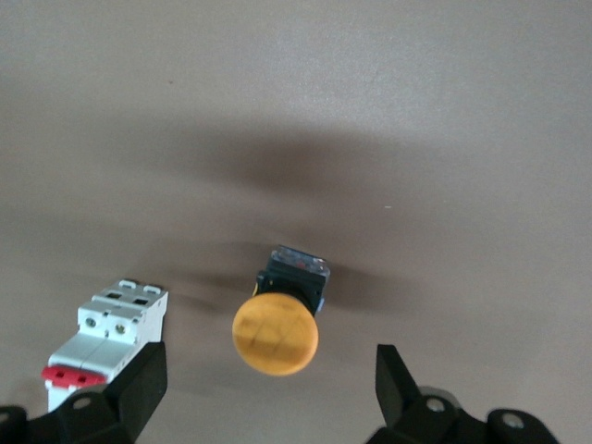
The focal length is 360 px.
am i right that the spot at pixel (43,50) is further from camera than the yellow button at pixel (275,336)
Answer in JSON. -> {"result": true}
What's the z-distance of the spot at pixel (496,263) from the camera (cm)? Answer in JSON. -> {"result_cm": 22.0}
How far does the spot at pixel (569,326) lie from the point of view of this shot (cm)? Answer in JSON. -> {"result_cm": 22.7}
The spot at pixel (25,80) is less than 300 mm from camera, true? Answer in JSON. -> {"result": true}
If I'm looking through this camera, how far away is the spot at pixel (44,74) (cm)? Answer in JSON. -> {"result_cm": 20.9}
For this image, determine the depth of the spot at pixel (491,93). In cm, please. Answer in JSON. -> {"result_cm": 19.5}
